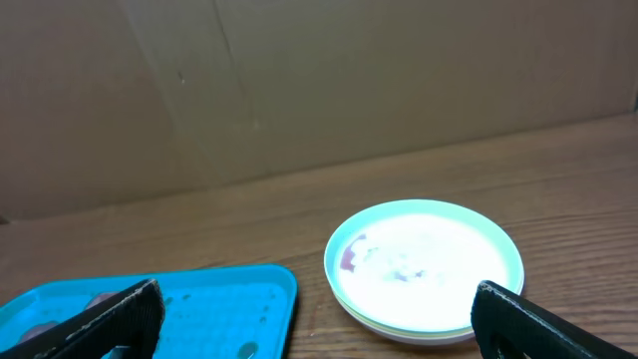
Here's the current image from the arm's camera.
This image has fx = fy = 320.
Teleop check — nudging the hand 20 inches forward, would it still be short of the plates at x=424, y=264? Answer yes or no.
Answer:
No.
Relative to the gripper, how far over to the left or right is the turquoise tray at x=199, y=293 (inches)? Tell me briefly.
Answer:
It's 6 inches to the left.
does the tool need to go right to center on the plates
Answer yes or no.
Answer:
Yes.
Determine the axial distance between the fingertips and the turquoise tray. Use inches. Tell me briefly.
Answer:
About 9 inches along the axis.
